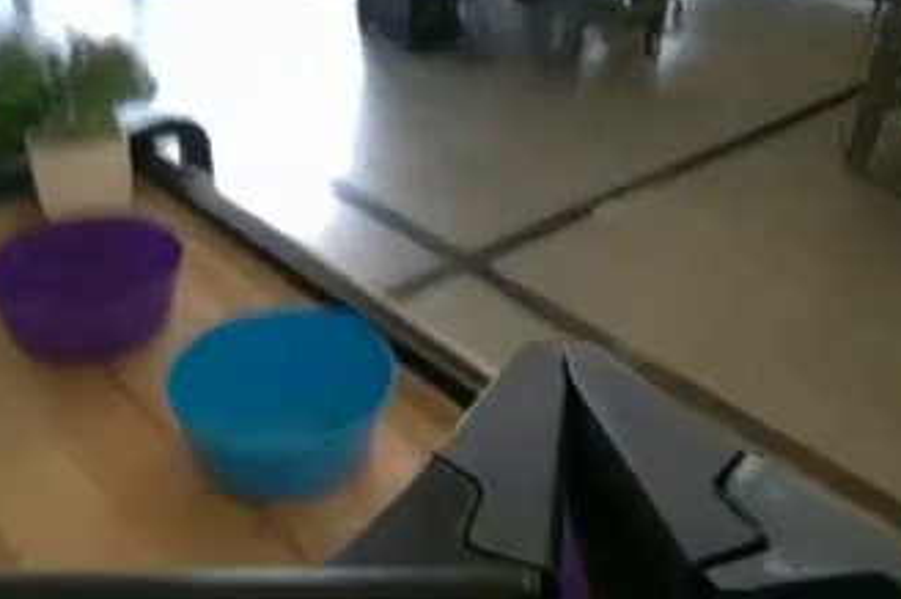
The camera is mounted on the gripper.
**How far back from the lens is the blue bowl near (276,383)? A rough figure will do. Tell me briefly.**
It's 51 centimetres away.

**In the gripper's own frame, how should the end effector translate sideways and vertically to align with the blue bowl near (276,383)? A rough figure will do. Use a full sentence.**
It's 14 centimetres to the left and 20 centimetres down in the gripper's frame.

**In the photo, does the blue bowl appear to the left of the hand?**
yep

